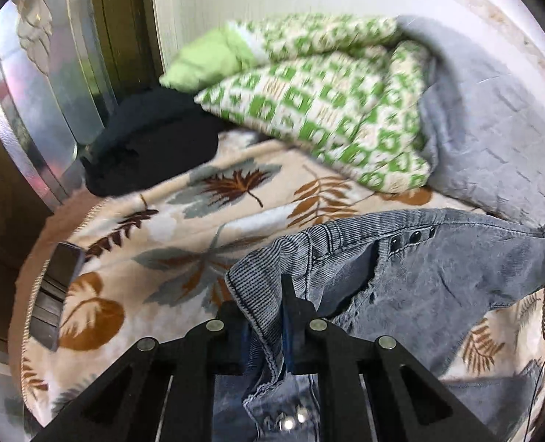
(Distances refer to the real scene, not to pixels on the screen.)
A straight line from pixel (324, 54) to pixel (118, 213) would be 0.451 meters long.
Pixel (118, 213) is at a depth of 0.279 meters.
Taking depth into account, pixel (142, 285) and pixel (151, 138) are 0.241 meters apart.
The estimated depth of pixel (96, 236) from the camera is 0.256 meters.
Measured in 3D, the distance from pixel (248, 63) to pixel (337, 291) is 0.379 meters.
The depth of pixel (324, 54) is 0.334 meters.
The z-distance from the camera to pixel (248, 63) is 0.323 meters.
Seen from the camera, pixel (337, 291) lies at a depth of 0.139 meters.
